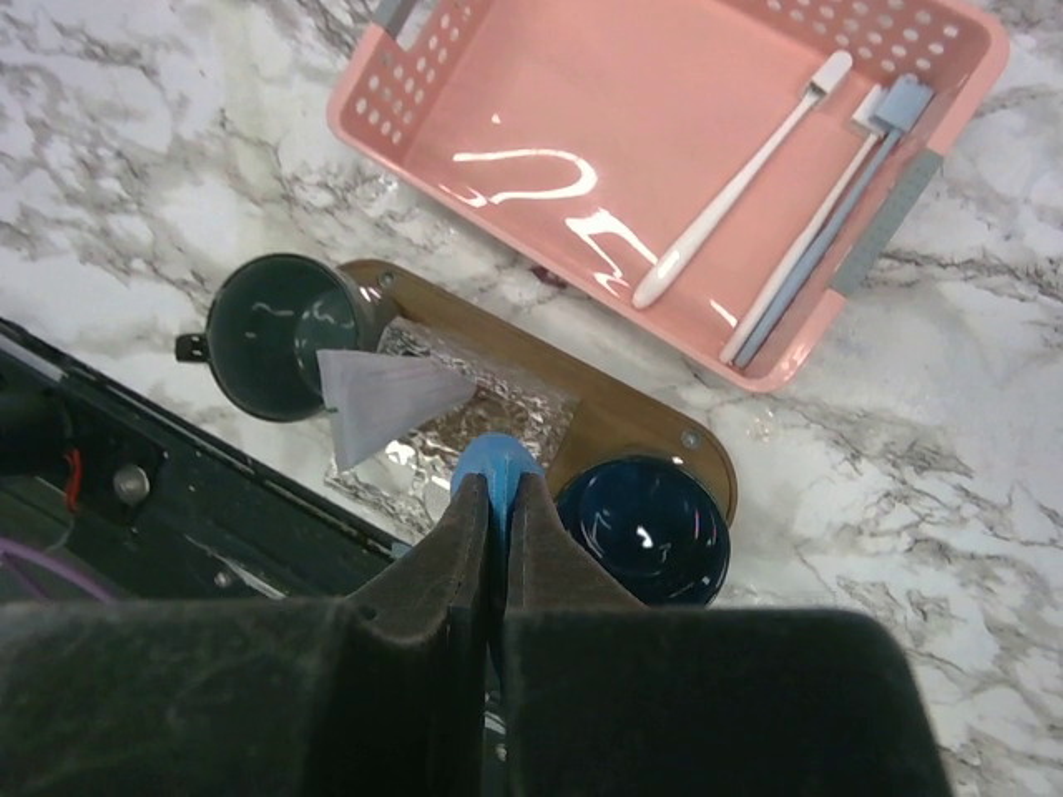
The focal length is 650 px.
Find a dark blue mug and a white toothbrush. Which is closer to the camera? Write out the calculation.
Dark blue mug: at (648, 522), depth: about 32.5 cm
White toothbrush: at (832, 73), depth: about 37.0 cm
Depths: 32.5 < 37.0
Closer: dark blue mug
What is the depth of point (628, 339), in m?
0.423
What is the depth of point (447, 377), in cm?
34.0
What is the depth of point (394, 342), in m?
0.338
